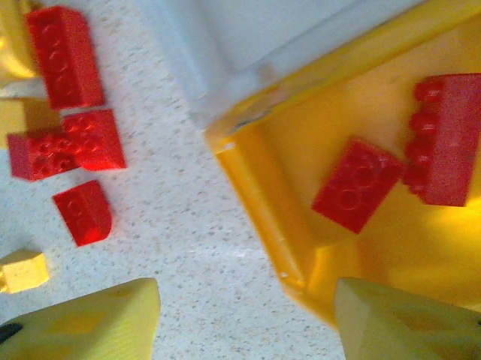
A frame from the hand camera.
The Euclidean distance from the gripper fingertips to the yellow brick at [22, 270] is 29.1 cm.
